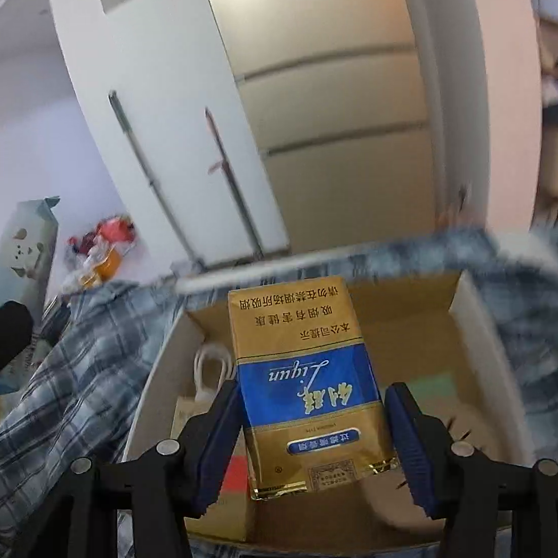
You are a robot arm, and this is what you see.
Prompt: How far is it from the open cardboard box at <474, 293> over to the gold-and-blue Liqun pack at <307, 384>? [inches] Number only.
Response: 6.1

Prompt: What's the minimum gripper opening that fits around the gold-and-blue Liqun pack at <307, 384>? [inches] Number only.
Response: 2.0

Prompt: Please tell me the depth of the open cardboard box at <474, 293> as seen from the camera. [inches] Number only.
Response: 8.0

